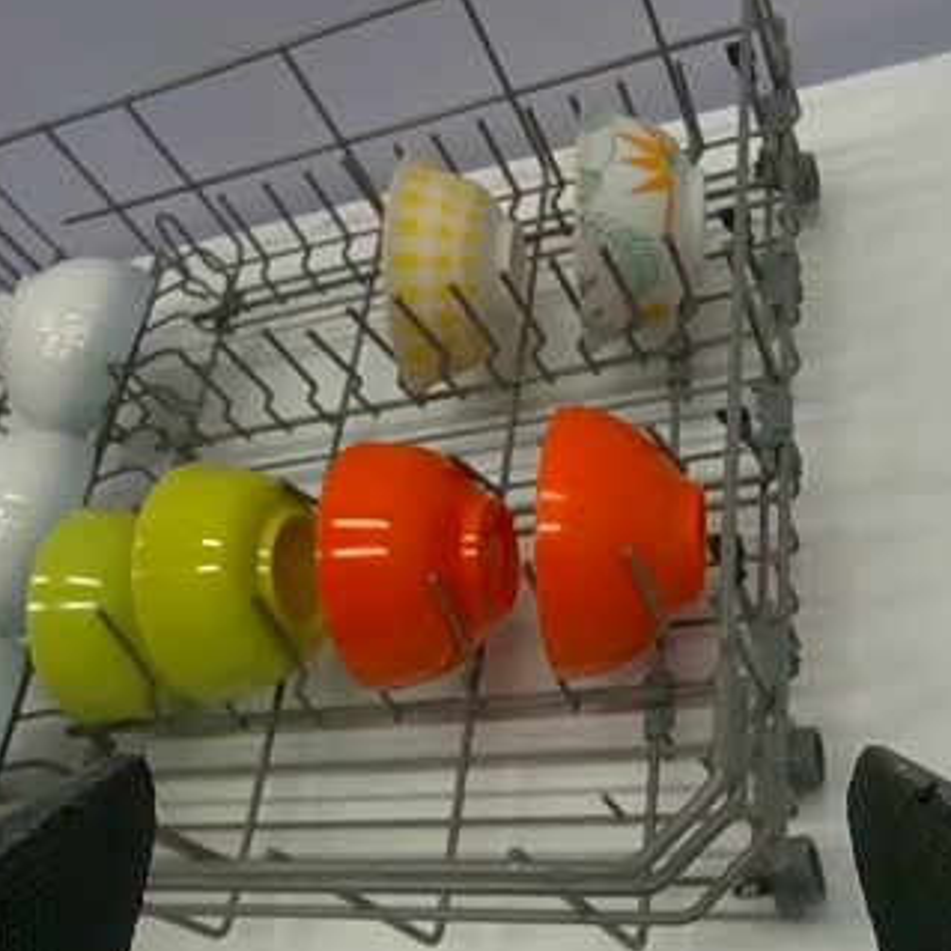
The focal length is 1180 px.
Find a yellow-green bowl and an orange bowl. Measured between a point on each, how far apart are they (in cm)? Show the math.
Yellow-green bowl: at (228, 538), depth ~ 49.5 cm
Orange bowl: at (612, 493), depth ~ 43.1 cm
Offset across the image ~ 15.7 cm
Depth offset = 49.5 - 43.1 = 6.4 cm
Total distance = sqrt(offset across the image**2 + depth offset**2) = sqrt(15.7**2 + 6.4**2) = 17.0 cm
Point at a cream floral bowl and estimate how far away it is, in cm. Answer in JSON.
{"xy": [639, 186], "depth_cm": 50.6}
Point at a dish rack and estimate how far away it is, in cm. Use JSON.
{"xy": [624, 800], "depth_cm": 49.7}
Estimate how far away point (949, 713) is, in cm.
46.9
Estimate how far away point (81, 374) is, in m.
0.66
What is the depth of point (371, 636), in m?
0.47
